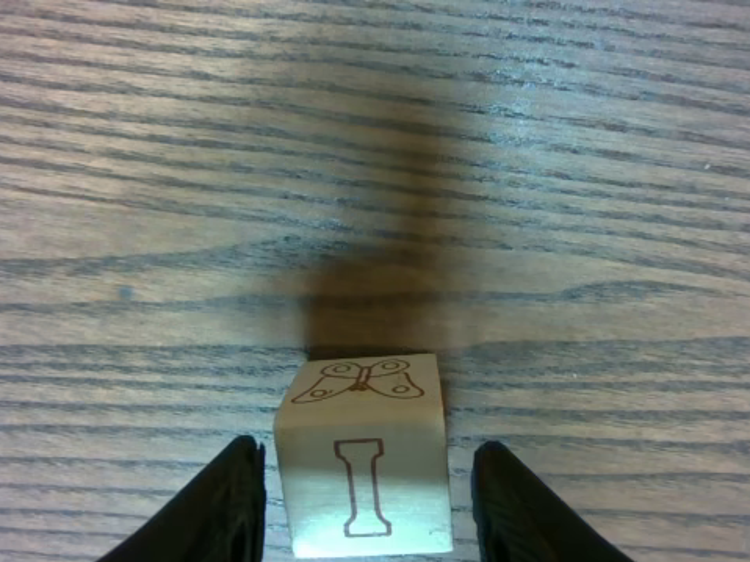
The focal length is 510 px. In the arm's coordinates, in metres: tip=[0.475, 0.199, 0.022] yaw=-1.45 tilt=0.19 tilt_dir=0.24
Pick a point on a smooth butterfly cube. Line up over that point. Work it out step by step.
Smooth butterfly cube: pixel (359, 425)
Going straight down, the gripper lands at: (379, 466)
Error right in the image ~ -0.004 m
Error up in the image ~ 0.013 m
Image right, in the arm's axes = (cos(yaw), sin(yaw)) = (cos(-1.45), sin(-1.45)) = (0.121, -0.993)
Image up, in the arm's axes = (-sin(yaw), cos(yaw)) = (0.993, 0.121)
Move = error right * image right + error up * image up = -0.004 * (0.121, -0.993) + 0.013 * (0.993, 0.121) = (0.012, 0.006) m
New position = tip + move = (0.475, 0.199) + (0.012, 0.006) = (0.487, 0.205) m
Distance to move = sqrt(0.012**2 + 0.006**2) = 0.013 m
Lined up before moving (within 0.02 m)? 0.013 < 0.02, so yes
